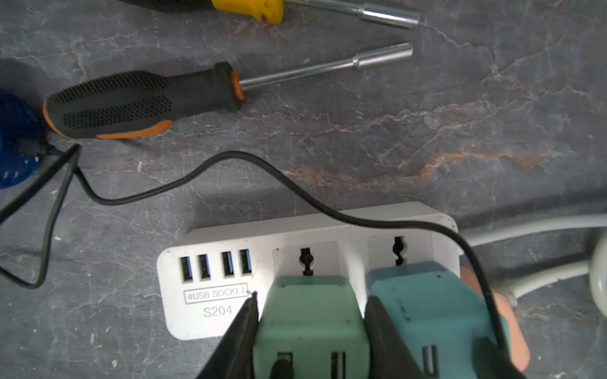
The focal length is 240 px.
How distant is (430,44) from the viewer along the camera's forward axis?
13.9 cm

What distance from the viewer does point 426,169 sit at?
14.8 cm

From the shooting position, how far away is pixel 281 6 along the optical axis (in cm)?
12.2

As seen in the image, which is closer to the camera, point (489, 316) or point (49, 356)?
point (489, 316)

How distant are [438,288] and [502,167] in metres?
0.10

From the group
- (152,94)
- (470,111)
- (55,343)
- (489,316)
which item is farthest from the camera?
(55,343)

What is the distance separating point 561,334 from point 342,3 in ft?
0.81

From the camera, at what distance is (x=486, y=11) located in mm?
136

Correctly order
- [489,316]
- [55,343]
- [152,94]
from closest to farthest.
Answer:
[489,316]
[152,94]
[55,343]

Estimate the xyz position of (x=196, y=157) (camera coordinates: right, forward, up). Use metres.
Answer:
(-0.066, 0.149, 0.019)

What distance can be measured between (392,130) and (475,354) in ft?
0.36

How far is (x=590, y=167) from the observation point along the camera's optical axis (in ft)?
0.48

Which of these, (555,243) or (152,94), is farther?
(555,243)

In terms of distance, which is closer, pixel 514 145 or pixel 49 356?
pixel 514 145

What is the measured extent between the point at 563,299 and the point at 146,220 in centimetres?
27.9

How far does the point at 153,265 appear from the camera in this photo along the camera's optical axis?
158mm

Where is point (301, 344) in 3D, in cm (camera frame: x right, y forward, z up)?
(-0.1, 7.8, -4.6)

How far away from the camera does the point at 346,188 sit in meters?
0.15

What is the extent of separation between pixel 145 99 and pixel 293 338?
0.12 m

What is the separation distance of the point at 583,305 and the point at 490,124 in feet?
0.44

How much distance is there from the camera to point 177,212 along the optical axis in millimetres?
153

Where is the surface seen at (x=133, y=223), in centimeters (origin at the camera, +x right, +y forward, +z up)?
(-10.8, 15.5, -2.0)

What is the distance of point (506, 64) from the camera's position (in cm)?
14.0
